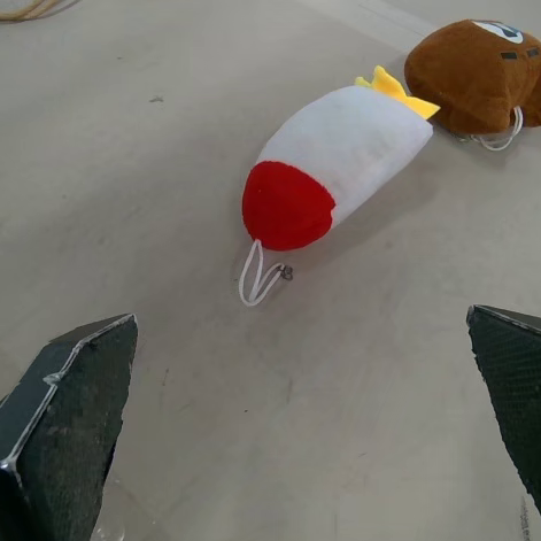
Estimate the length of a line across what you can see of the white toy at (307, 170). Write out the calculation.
Actual size ≈ 5.6 cm
Edge pixels: (273, 135), (350, 214)
Apparent size = √((350 - 273)² + (214 - 135)²) = 110 px
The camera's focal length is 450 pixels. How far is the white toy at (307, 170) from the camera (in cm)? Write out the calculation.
Depth = focal length × actual size / apparent size = 450 × 5.6 / 110 = 22.9 cm
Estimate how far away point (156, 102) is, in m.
0.28
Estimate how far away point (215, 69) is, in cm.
29.9
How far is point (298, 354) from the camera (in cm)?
19.4
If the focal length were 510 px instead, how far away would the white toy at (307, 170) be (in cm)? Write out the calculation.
Depth = focal length × actual size / apparent size = 510 × 5.6 / 110 = 26.0 cm
